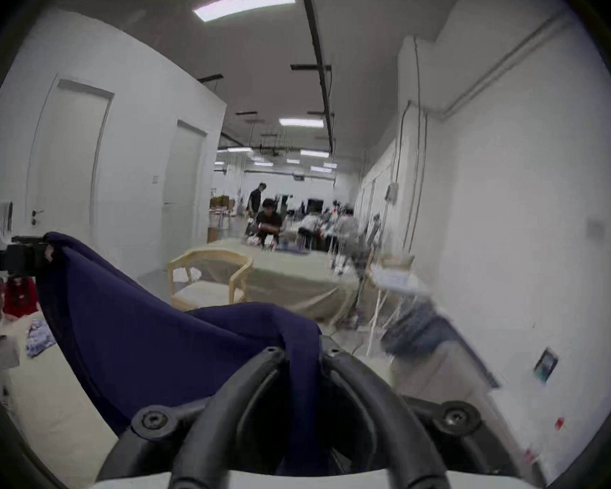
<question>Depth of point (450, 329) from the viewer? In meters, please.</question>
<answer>0.51</answer>
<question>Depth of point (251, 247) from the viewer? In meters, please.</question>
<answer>2.76</answer>
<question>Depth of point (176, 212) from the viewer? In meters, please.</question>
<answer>2.82</answer>
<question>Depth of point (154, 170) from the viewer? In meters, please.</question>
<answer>2.15</answer>
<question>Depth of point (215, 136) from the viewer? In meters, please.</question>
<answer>3.29</answer>
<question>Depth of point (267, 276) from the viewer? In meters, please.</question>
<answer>1.96</answer>
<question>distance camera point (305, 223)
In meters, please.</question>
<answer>4.74</answer>
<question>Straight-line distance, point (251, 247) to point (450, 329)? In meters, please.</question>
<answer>2.57</answer>
